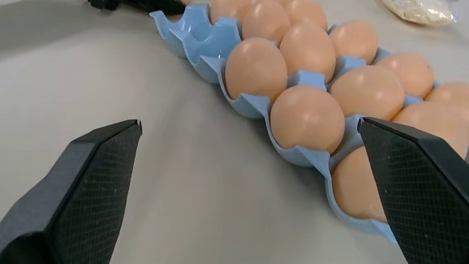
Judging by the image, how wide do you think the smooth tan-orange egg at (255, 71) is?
0.039 m
